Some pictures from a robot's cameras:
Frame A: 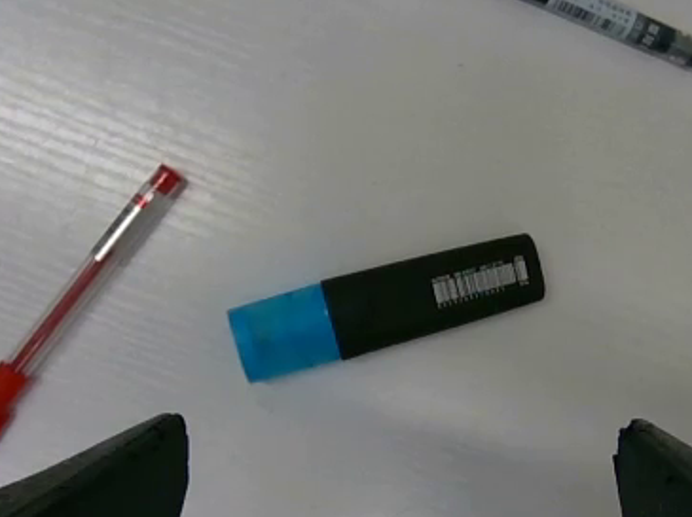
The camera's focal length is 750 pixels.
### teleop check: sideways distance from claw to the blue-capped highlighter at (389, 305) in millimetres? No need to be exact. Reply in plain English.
Roughly 7 mm left.

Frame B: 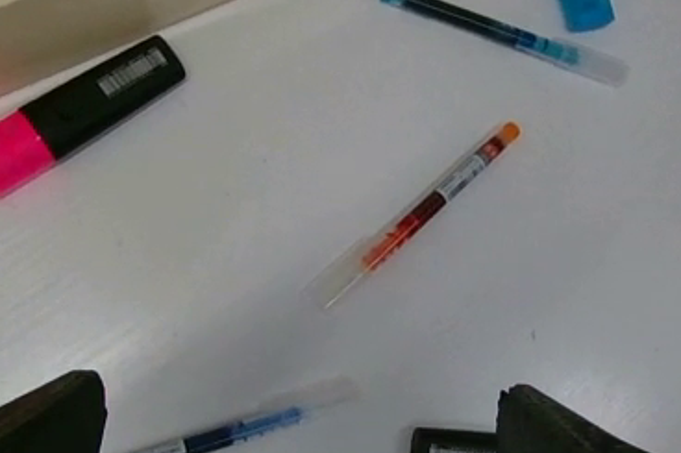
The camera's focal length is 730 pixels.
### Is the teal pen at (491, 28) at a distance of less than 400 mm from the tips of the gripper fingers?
Yes.

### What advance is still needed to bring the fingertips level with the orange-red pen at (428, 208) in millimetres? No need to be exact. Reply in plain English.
Still 186 mm.

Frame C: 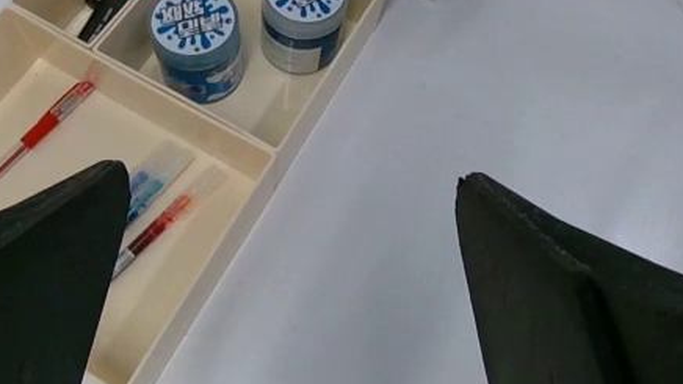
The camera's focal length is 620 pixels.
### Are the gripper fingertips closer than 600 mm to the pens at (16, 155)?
Yes.

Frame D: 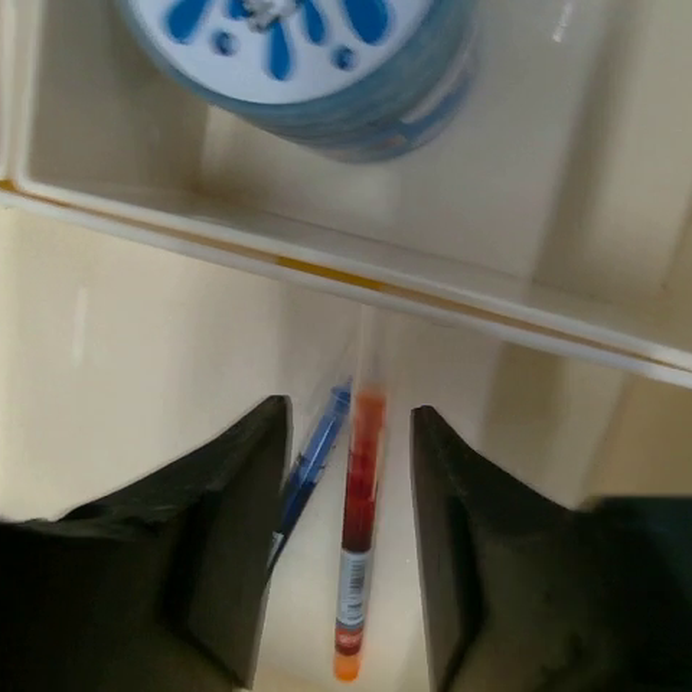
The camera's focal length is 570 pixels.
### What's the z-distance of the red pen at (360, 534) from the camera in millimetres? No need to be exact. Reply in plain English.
About 185 mm.

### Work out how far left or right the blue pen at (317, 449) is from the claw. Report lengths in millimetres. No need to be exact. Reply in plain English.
Roughly 12 mm left.

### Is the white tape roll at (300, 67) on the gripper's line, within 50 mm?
No.

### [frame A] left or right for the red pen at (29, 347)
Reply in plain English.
The red pen at (29, 347)? left.

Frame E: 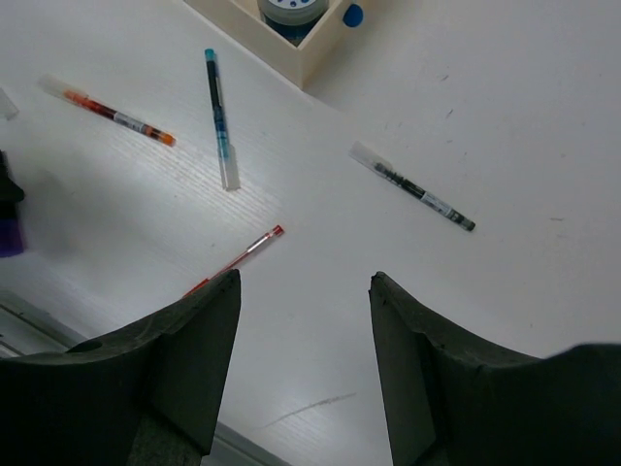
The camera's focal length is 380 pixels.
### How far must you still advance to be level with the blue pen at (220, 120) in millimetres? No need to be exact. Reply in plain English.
237 mm forward.

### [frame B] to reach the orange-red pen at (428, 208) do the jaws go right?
Yes.

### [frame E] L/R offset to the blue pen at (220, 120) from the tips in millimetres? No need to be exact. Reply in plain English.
Roughly 91 mm left for the blue pen at (220, 120).

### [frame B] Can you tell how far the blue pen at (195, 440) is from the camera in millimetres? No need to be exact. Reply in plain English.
Roughly 322 mm.

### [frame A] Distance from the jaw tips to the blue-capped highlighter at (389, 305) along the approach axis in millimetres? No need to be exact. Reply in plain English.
About 85 mm, forward only.

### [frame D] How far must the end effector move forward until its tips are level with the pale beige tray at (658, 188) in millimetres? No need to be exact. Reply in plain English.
Roughly 51 mm.

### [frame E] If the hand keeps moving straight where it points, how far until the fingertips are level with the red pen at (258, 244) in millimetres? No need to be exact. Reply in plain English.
I'd say 141 mm.

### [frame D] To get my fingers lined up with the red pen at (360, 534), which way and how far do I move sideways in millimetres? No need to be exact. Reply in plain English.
Estimate: 3 mm right.

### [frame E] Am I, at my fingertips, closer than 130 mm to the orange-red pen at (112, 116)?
No.

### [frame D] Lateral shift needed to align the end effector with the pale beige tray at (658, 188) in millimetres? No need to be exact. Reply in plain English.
85 mm right, approximately.

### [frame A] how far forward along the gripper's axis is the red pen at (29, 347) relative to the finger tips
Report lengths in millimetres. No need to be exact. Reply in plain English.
The red pen at (29, 347) is 74 mm ahead.

